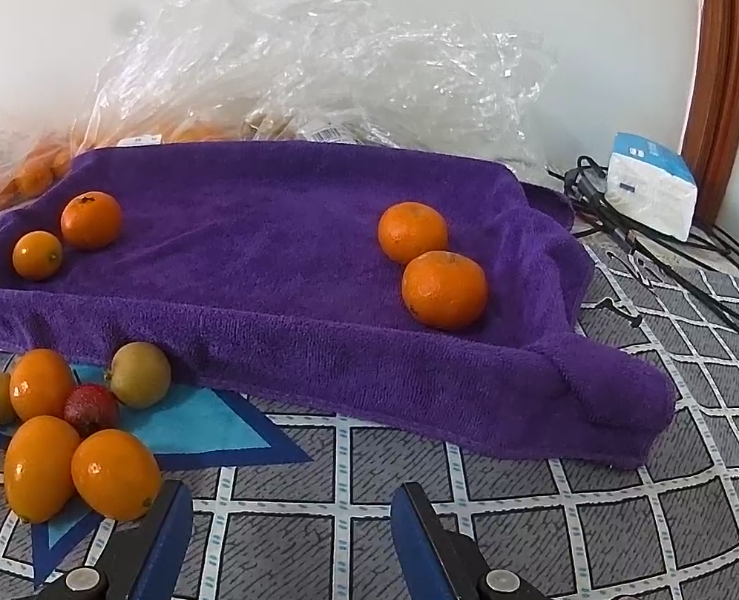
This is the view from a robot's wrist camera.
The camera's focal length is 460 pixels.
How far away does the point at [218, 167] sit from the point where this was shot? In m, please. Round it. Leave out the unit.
0.33

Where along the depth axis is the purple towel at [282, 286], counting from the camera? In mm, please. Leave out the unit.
236

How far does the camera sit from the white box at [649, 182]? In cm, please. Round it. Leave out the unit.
34

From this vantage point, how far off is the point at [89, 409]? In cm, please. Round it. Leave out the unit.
15

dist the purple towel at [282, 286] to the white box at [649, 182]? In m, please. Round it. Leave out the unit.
0.33

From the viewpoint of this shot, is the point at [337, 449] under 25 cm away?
Yes

